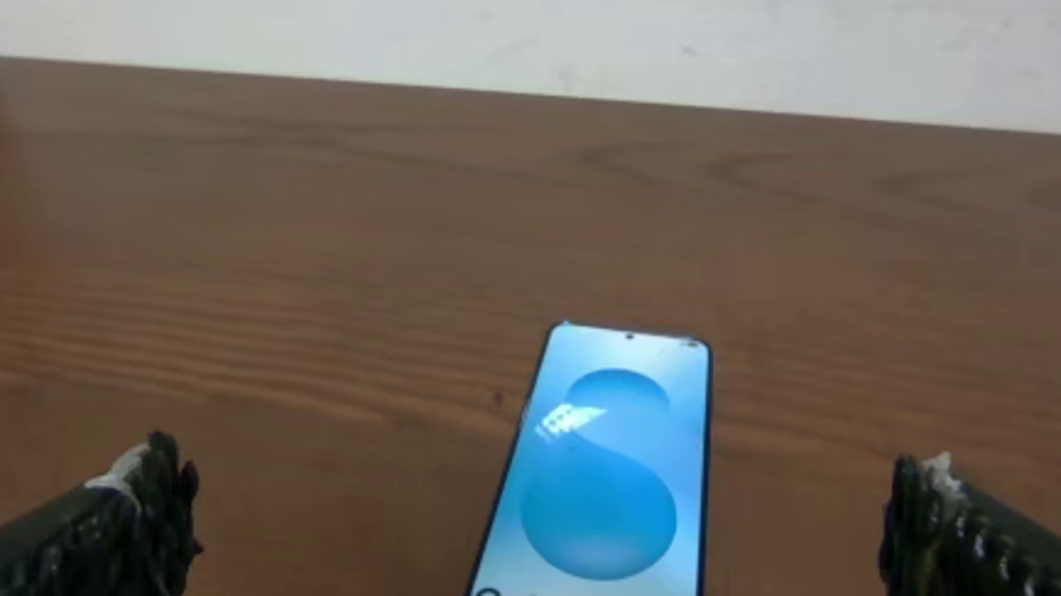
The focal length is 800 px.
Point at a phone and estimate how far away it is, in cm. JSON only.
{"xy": [584, 582], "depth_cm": 26.0}
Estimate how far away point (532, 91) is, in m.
0.623
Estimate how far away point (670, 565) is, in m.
0.266
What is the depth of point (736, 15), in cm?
57.4
